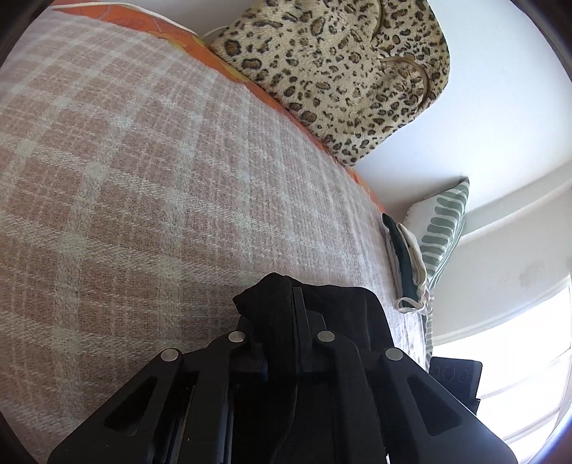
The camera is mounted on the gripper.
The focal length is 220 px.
Tell me the distance between the camera and point [119, 316]. Use meters. Just the number. -> 0.065
With point [321, 299] as zero, what's the depth of point [376, 136] in meters? Just the number. -> 0.208
How far away does point [258, 226] sit from the point where this was shot in meters? Just the number. -> 0.151
Estimate depth: point [229, 202]. Use meters. Just the number. -> 0.137
For this image, determine the depth of point [412, 181]. Use meters. Just the number. -> 0.662
Camera distance of point [240, 153] in meters? Just the number. -> 0.164
